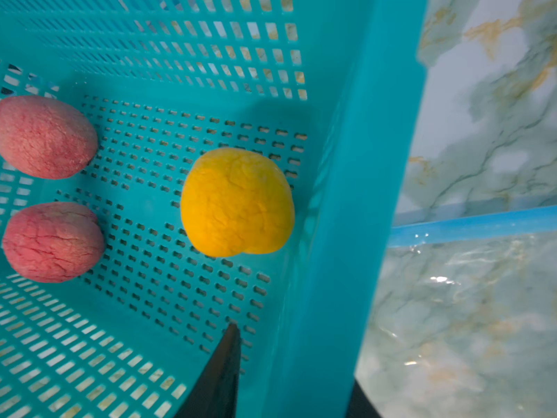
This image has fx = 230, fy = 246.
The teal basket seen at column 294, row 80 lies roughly 5 inches from the fingertips.
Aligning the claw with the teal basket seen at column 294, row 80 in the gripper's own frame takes 1 inch to the right and 3 inches up.
